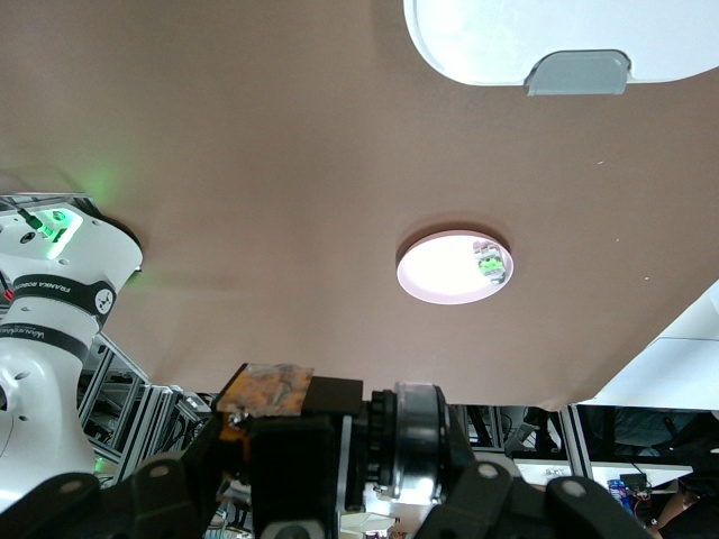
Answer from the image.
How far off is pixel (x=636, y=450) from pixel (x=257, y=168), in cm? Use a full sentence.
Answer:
The Euclidean distance from pixel (x=257, y=168) to pixel (x=636, y=450) measures 213.0 cm.
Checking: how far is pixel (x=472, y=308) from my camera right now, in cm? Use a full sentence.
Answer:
The camera sees pixel (x=472, y=308) at a depth of 80.1 cm.
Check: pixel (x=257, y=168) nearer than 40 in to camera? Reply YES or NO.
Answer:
YES
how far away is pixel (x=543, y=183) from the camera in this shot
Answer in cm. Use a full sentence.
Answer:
Along the camera's viewing axis, pixel (x=543, y=183) is 55.8 cm out.
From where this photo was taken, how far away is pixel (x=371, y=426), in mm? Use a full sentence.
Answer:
The distance between the lens and pixel (x=371, y=426) is 123 mm.
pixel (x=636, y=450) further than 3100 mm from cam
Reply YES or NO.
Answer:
NO
